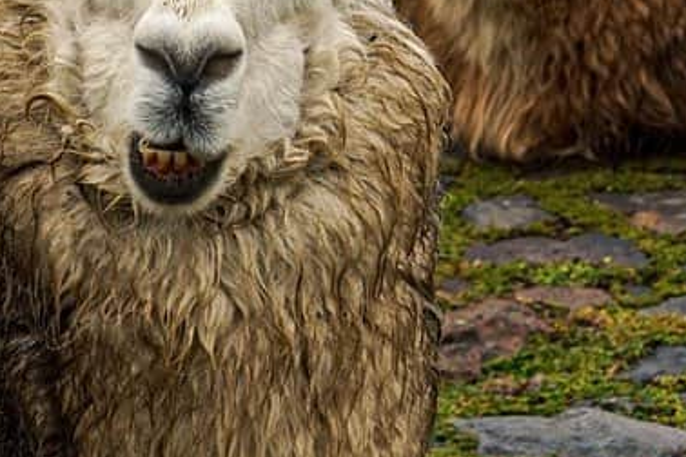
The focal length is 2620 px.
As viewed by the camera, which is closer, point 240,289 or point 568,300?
point 240,289

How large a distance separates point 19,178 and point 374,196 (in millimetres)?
376

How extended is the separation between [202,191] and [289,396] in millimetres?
292

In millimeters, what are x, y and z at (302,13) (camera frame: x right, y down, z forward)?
(-43, -227, 2768)

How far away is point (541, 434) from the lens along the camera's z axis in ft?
15.4

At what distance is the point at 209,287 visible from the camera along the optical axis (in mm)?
2688

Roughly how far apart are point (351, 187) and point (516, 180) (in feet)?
11.2

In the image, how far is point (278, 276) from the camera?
2.71 metres

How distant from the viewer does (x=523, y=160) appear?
20.4ft

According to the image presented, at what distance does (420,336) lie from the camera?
2.93m

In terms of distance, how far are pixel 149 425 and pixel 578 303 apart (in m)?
2.64

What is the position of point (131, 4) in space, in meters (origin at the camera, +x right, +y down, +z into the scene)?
(-0.22, -0.23, 2.74)

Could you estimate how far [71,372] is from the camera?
9.25 ft

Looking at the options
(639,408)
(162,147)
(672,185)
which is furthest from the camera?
(672,185)

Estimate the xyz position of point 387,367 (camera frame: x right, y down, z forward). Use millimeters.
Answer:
(49, 152, 2874)

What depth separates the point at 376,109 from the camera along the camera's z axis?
2.78 m

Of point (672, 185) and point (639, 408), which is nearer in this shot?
point (639, 408)

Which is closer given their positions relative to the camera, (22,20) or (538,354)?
(22,20)

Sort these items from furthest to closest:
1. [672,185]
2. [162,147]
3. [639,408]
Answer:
1. [672,185]
2. [639,408]
3. [162,147]

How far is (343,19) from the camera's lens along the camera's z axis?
2.81 m

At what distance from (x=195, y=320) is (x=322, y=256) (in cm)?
15

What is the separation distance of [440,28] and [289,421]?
3.58m

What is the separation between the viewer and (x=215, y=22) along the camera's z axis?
258cm
